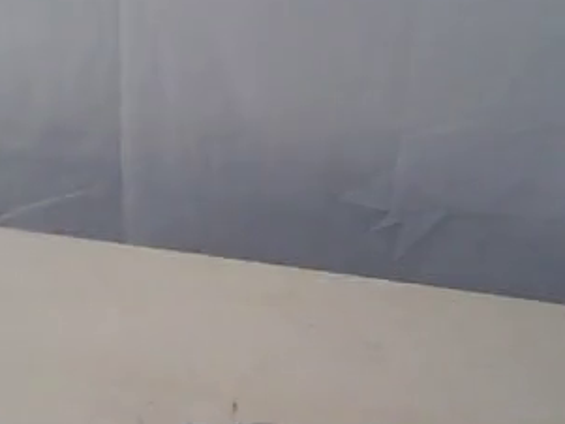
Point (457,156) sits 76 centimeters from the camera.
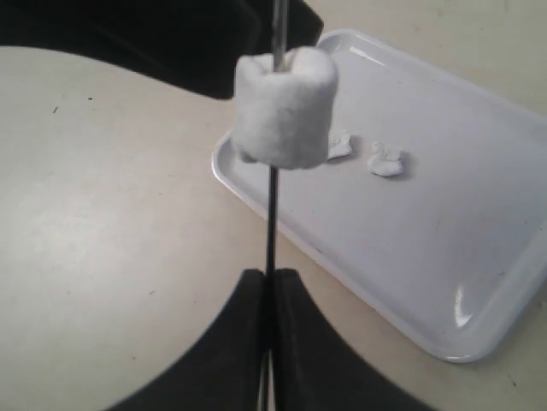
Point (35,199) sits 41 centimeters from the camera.
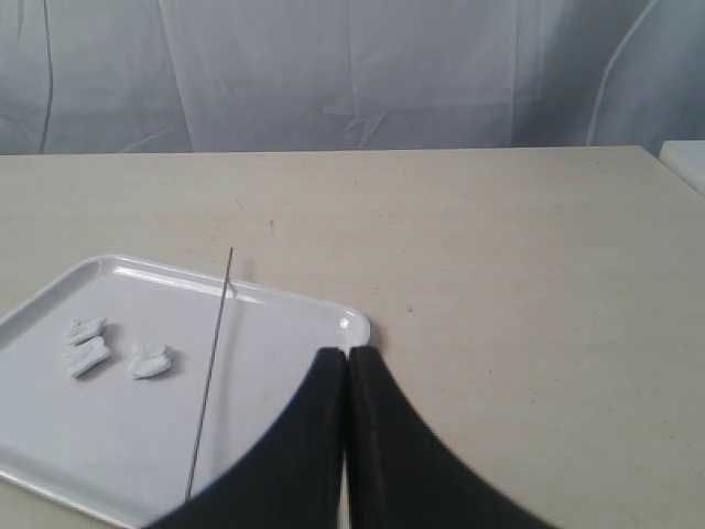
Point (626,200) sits 55 centimeters from the camera.
